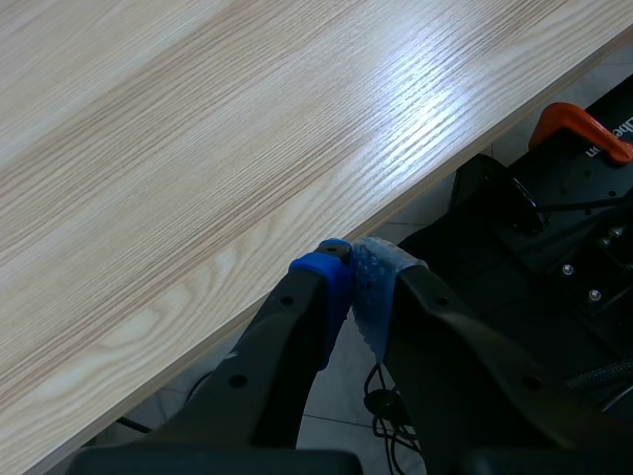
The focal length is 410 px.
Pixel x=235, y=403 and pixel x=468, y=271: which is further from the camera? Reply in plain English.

Looks like pixel x=468, y=271.

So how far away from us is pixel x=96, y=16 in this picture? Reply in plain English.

Looks like 335 millimeters.

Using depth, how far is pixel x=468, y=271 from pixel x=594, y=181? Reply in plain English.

155 millimeters

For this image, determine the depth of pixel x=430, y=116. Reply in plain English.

Maybe 218 millimeters.

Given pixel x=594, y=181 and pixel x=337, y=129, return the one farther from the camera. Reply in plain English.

Pixel x=594, y=181 is deeper.

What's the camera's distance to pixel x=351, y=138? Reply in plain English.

Depth: 226 millimeters.

